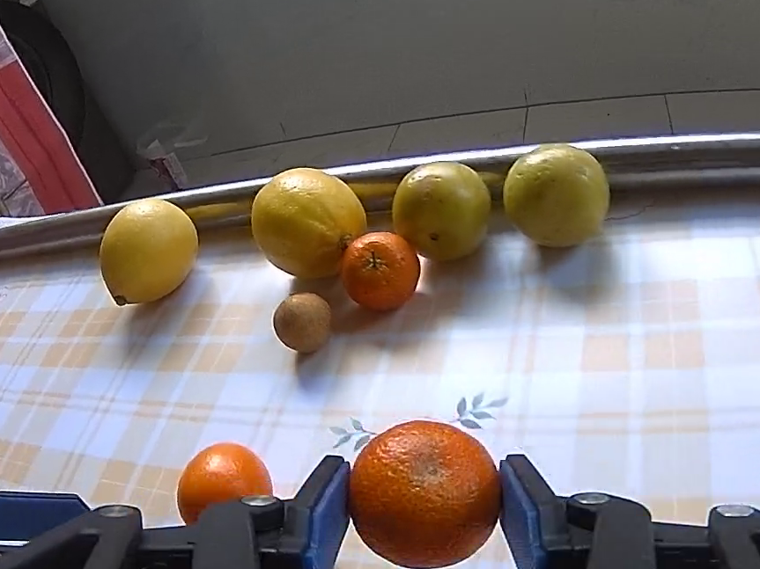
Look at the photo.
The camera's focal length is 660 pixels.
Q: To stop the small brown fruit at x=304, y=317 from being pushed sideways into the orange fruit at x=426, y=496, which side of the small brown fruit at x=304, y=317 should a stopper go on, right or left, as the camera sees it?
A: right
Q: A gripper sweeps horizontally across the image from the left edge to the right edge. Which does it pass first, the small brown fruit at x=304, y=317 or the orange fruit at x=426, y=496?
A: the small brown fruit
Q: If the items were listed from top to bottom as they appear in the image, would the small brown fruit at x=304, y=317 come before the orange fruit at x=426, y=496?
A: yes
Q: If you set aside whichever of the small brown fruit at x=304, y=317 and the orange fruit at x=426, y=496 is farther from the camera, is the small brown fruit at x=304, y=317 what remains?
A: no
